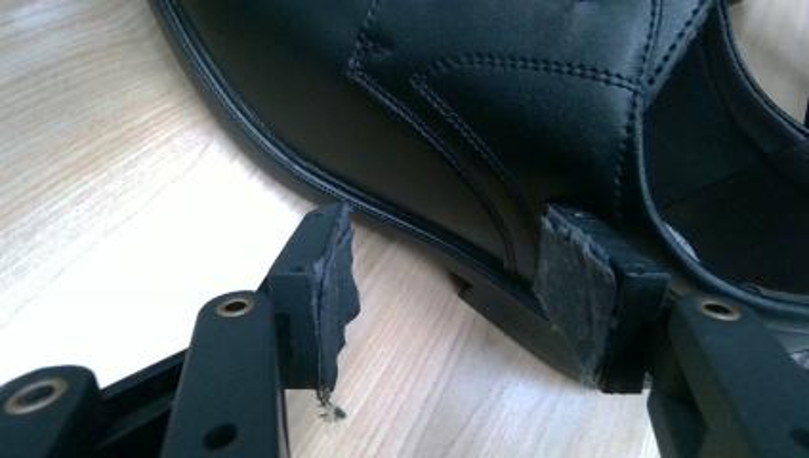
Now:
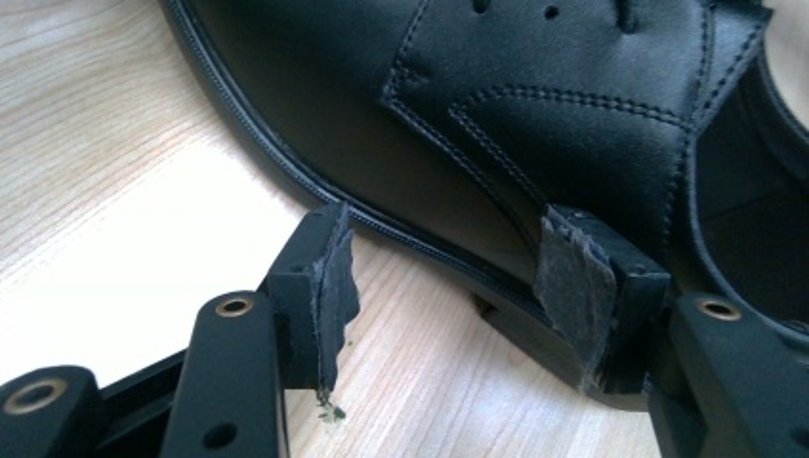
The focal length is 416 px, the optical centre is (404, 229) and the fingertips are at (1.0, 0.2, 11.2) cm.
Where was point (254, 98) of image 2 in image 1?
[231, 77]
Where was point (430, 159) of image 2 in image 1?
[395, 130]
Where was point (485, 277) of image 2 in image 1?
[459, 252]
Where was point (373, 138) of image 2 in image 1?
[344, 112]
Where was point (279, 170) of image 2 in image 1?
[257, 149]
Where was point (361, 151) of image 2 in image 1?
[334, 126]
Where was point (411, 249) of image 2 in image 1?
[387, 225]
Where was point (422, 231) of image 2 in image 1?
[397, 207]
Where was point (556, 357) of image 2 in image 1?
[531, 335]
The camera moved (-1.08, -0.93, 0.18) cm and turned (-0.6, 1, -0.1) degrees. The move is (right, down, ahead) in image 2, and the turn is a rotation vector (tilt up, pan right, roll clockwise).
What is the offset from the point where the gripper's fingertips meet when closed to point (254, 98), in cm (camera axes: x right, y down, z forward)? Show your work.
In image 1: (231, 77)
Lens distortion: small
Corrected for the turn = (231, 77) rotated by (0.6, -1, 0.1) degrees = (222, 71)
Parallax in x = 222 - 254 = -32 px
Pixels from centre = 222 - 404 = -182 px
Depth = (focal length · move right - pixels from centre · move ahead) / parallax = (416 · (-1.08) - (-182) · 0.18) / (-32) = (-449.28 - (-32.76)) / (-32) = -416.52 / (-32) = 13.0 cm
Right of the camera = (x - centre x) · depth / focal length = (254 - 404) · 13.0 / 416 = -4.7 cm
Down from the camera = (y - centre y) · depth / focal length = (98 - 229) · 13.0 / 416 = -4.1 cm
Offset = (right, down, depth) - fingertips = (-4.7, -4.1, 13.0) - (1.0, 0.2, 11.2) = (-5.7, -4.3, 1.8) cm
Is that point where the fingertips would close? no
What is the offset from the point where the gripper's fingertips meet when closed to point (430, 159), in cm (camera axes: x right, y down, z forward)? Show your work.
In image 1: (395, 130)
Lens distortion: small
Corrected for the turn = (395, 130) rotated by (0.6, -1, 0.1) degrees = (388, 125)
Parallax in x = 388 - 430 = -42 px
Pixels from centre = 388 - 404 = -16 px
Depth = (focal length · move right - pixels from centre · move ahead) / parallax = (416 · (-1.08) - (-16) · 0.18) / (-42) = (-449.28 - (-2.88)) / (-42) = -446.4 / (-42) = 10.6 cm
Right of the camera = (x - centre x) · depth / focal length = (430 - 404) · 10.6 / 416 = 0.7 cm
Down from the camera = (y - centre y) · depth / focal length = (159 - 229) · 10.6 / 416 = -1.8 cm
Offset = (right, down, depth) - fingertips = (0.7, -1.8, 10.6) - (1.0, 0.2, 11.2) = (-0.3, -2.0, -0.6) cm
Is that point where the fingertips would close? no
